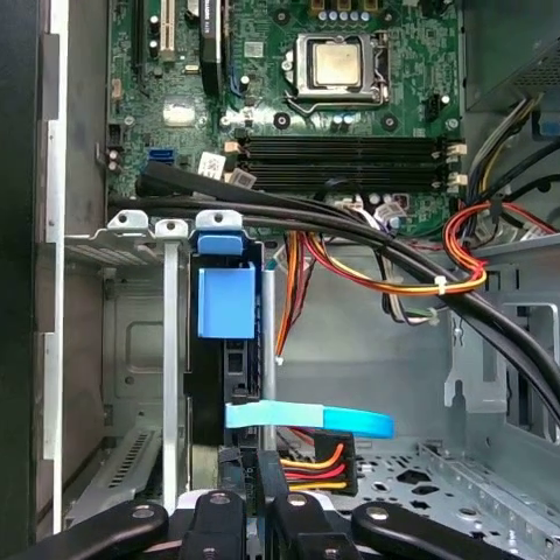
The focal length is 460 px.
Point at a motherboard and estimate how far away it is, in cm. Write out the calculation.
Position in the image: (329, 99)
Edges: (109, 118), (460, 118)
Apparent size = 460 - 109 = 351 px
Actual size ≈ 24.4 cm
Distance from the camera = focal length * actual size / apparent size = 460 * 24.4 / 351 = 32.0 cm
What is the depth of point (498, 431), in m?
0.280
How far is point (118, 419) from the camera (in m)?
0.320
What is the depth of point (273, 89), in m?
0.319
